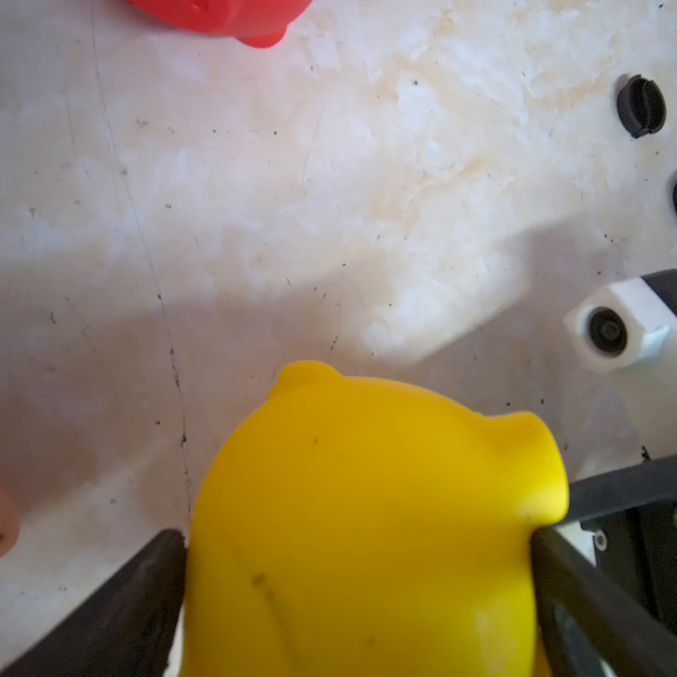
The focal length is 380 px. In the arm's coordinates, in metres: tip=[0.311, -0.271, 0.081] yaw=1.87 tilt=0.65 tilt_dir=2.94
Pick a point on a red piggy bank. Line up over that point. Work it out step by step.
Red piggy bank: pixel (219, 22)
Where the gripper would land: (355, 550)
Error right in the image: about -0.036 m
Error up in the image: about 0.150 m
Image right, in the arm's axes = (cos(yaw), sin(yaw)) = (cos(1.87), sin(1.87)) = (-0.295, 0.956)
Image up, in the arm's axes = (-sin(yaw), cos(yaw)) = (-0.956, -0.295)
Move = error right * image right + error up * image up = -0.036 * (-0.295, 0.956) + 0.150 * (-0.956, -0.295) = (-0.133, -0.079) m
New position = tip + move = (0.311, -0.271) + (-0.133, -0.079) = (0.178, -0.350) m
Distance to move = sqrt((-0.133)^2 + (-0.079)^2) = 0.155 m
Lined up before the move (within 0.02 m)? 0.155 >= 0.02, so no
